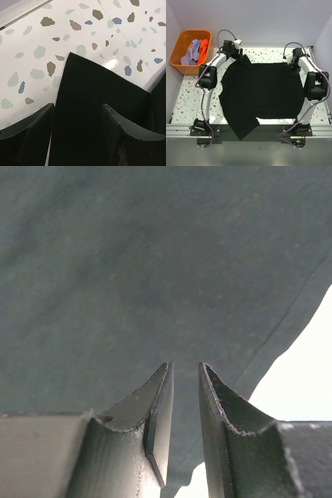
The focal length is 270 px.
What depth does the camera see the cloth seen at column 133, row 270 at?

16.7cm

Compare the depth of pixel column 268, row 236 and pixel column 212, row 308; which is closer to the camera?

pixel column 268, row 236

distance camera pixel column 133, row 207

14.7cm

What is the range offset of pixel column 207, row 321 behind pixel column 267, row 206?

4.0cm

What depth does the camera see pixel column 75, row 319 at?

18.5cm

